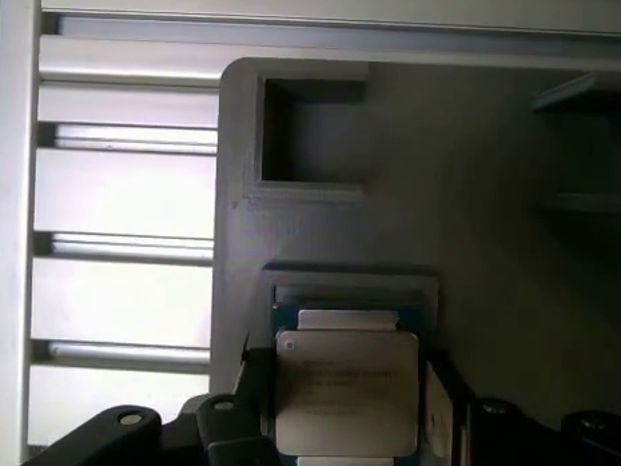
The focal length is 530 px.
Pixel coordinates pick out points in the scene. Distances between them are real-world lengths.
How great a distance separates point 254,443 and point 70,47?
15.5cm

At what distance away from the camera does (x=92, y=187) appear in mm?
188

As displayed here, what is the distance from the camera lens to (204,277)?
19.0cm

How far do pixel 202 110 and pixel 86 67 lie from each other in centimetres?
4.4

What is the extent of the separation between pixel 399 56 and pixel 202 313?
115 millimetres

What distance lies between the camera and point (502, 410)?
0.115m

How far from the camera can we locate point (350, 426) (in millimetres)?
158

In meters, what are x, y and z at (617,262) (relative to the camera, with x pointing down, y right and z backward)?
(0.010, 0.106, -0.182)

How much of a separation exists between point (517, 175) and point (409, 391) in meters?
0.081

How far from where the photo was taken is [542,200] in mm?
179

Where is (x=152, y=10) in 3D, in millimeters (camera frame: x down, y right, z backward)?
(-79, -56, -182)

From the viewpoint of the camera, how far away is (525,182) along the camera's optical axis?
0.589ft

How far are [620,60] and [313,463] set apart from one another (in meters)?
0.171

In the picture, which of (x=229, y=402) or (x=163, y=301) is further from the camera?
(x=163, y=301)

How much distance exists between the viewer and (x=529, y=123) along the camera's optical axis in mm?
178

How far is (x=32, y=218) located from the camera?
19.0cm

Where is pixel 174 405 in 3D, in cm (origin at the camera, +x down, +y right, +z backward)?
(6.3, -5.0, -19.5)

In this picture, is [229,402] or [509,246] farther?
[509,246]

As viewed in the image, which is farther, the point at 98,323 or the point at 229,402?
the point at 98,323

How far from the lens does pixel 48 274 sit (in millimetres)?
191

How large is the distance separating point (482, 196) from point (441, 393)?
74 mm
